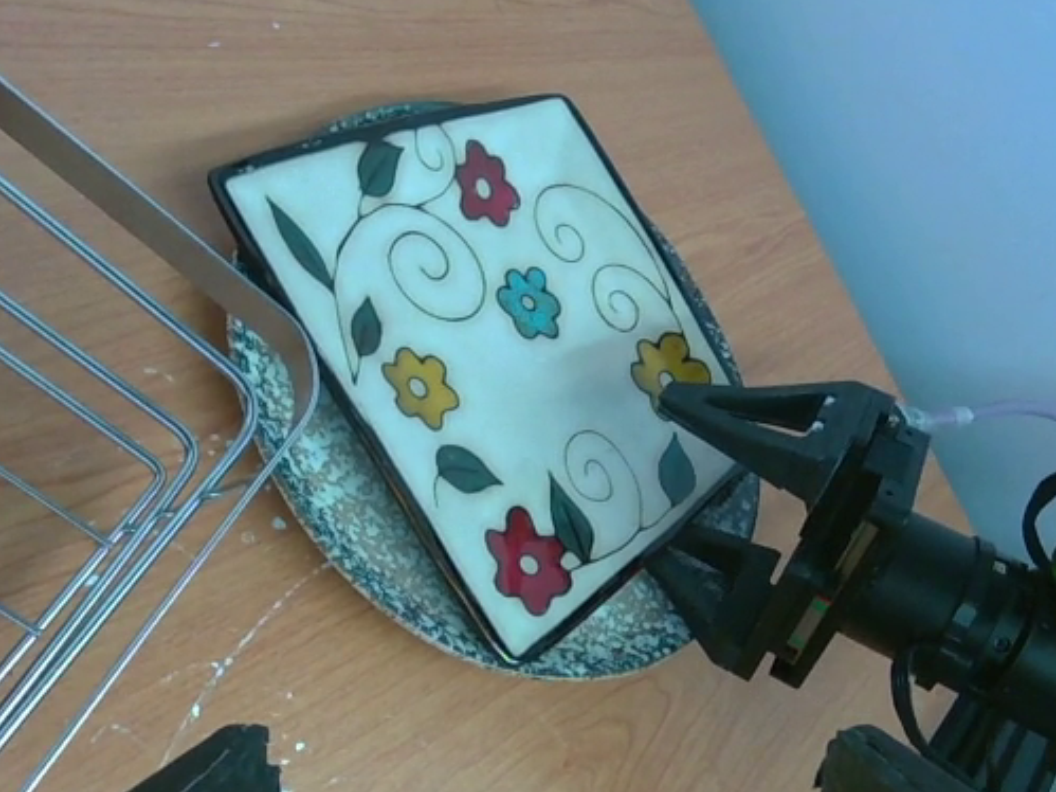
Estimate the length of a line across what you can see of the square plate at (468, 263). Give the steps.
Physical span ≈ 21.3 cm
Edges: (373, 126), (645, 553)
Apparent span = √((645 - 373)² + (553 - 126)²) = 506 px
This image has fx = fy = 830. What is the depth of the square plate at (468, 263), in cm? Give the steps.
Distance from the camera = focal length · physical span / apparent span = 830 · 21.3 / 506 = 34.9 cm
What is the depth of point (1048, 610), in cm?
28.8
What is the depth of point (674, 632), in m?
0.369
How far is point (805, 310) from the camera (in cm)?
56.1
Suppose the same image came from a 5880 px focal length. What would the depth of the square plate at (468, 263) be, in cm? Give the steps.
Distance from the camera = focal length · physical span / apparent span = 5880 · 21.3 / 506 = 247.5 cm
